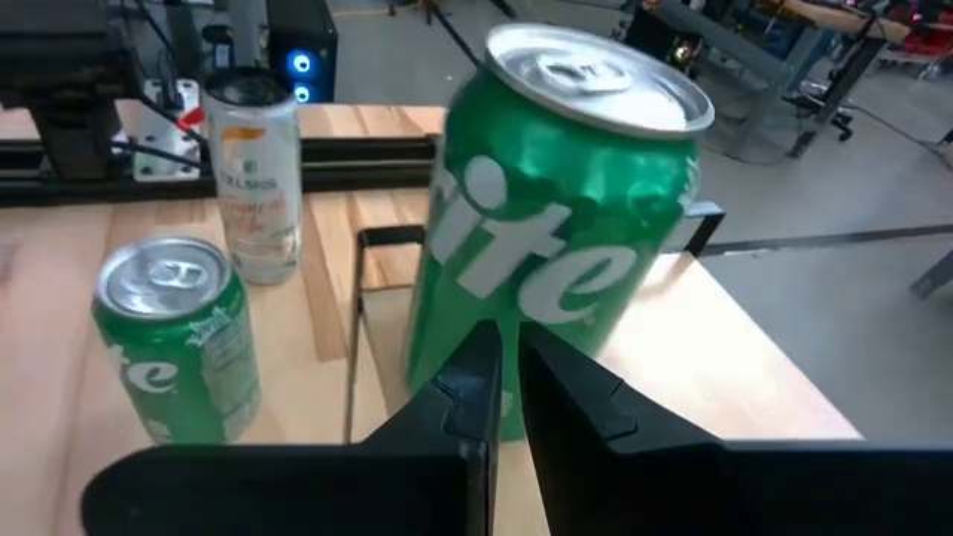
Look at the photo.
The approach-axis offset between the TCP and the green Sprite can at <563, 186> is 0.2 inches.
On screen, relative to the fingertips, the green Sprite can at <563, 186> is higher.
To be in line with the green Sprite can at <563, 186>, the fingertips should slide 0.3 inches right.
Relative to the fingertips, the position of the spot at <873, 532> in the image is lower.
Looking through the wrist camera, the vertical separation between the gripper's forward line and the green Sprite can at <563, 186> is 1.4 inches up.
